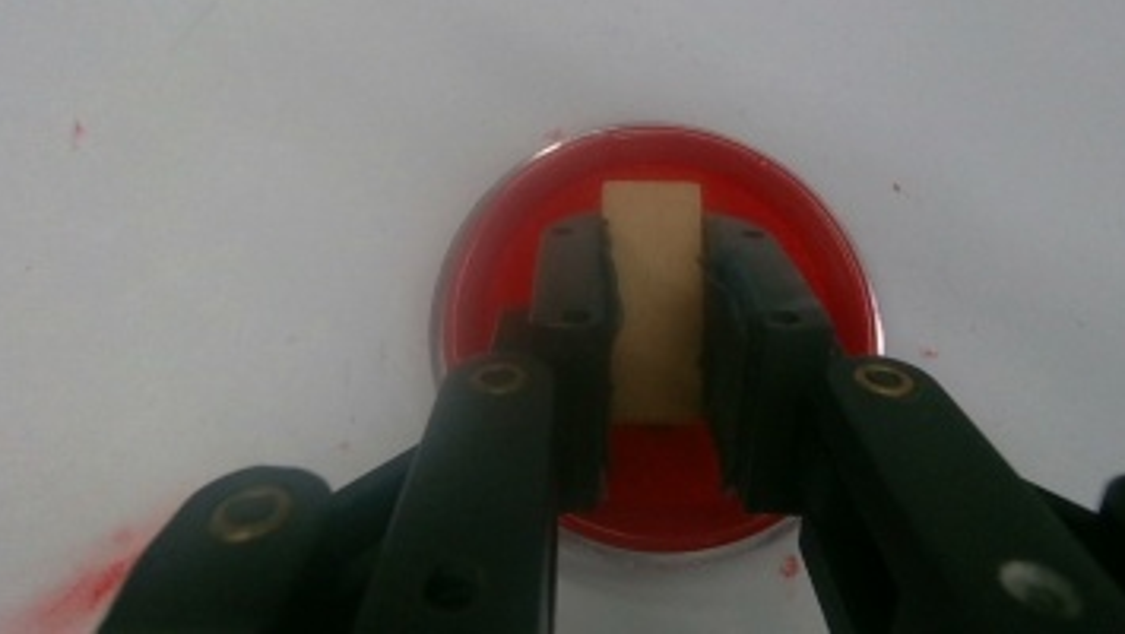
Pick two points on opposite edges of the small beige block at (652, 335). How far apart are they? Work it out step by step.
True size ≈ 3.5 cm
Opposite edges: (652, 182), (652, 423)
Apparent size = 423 − 182 = 241 px
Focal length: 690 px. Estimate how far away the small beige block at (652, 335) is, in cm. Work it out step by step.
Depth = focal length × true size ÷ apparent size = 690 × 3.5 ÷ 241 = 10.0 cm
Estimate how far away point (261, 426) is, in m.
0.13
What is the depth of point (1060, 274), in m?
0.14
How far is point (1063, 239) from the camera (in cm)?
14.4
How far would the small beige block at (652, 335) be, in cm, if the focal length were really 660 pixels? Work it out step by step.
Depth = focal length × true size ÷ apparent size = 660 × 3.5 ÷ 241 = 9.6 cm
